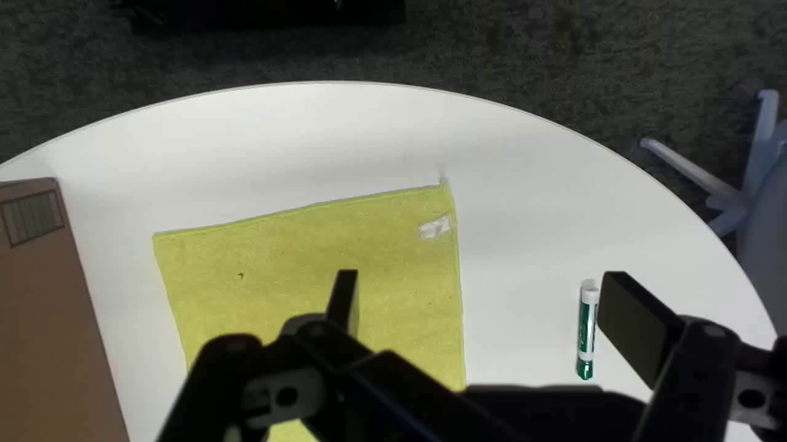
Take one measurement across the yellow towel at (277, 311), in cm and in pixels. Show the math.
Actual span ≈ 31.4 cm
Edges: (177, 327), (458, 285)
Span in the image = √((458 - 177)² + (327 - 285)²) = 284 px
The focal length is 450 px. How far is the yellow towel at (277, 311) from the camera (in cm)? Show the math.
Depth = focal length · actual span / span in the image = 450 · 31.4 / 284 = 49.8 cm
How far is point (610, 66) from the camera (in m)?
1.255
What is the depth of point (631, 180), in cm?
51.7
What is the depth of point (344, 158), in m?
0.469
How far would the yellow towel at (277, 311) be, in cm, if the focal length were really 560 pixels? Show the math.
Depth = focal length · actual span / span in the image = 560 · 31.4 / 284 = 61.9 cm
